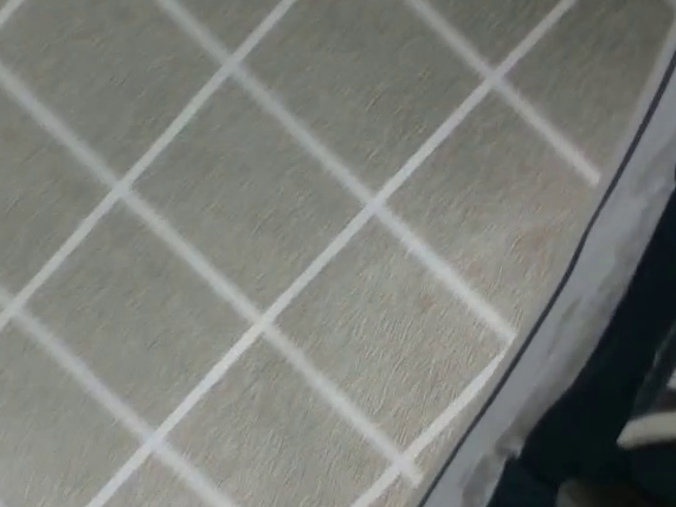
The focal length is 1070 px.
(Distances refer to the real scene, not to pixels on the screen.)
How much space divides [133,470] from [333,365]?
0.058 metres

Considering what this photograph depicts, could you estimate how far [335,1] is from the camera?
0.261 m

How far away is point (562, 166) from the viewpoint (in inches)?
10.43

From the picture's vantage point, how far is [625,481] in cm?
11.8

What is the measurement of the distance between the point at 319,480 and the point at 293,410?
0.062 feet

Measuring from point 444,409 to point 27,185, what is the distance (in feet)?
0.385

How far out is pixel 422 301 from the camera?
266 mm

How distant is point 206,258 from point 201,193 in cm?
1.6

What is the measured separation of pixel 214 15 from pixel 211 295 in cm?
6.8

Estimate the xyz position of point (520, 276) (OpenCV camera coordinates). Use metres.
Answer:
(0.043, 0.006, 0.266)

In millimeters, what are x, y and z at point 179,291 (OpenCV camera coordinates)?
(-39, 10, 264)

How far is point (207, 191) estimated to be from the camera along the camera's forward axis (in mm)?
263

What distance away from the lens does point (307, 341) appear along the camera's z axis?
0.874 feet

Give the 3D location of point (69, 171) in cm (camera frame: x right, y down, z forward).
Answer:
(-6.6, -2.1, 26.1)

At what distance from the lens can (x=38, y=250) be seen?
262mm

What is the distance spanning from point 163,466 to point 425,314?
7.6cm

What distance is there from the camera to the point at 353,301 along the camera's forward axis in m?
0.266

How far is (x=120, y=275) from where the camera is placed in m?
0.264
